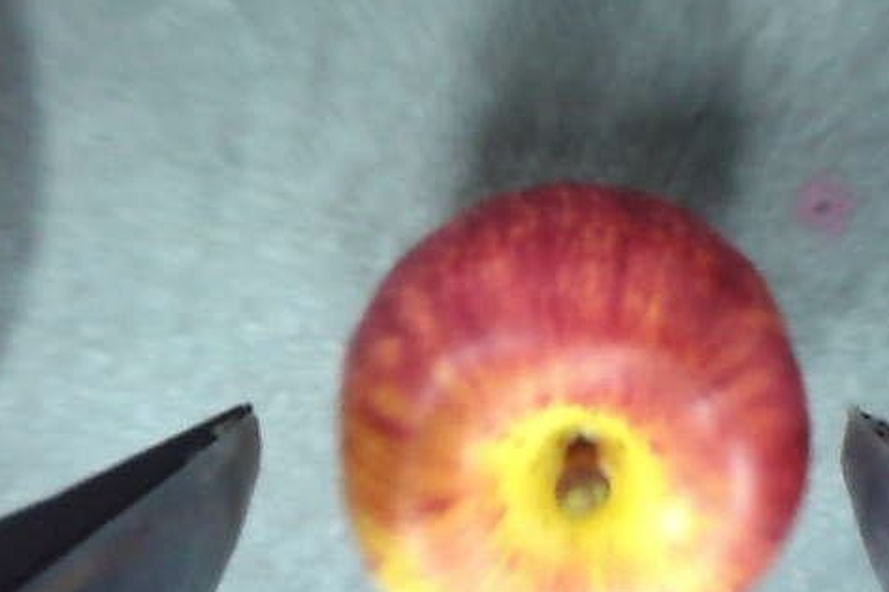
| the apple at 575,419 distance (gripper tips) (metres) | 0.022 |
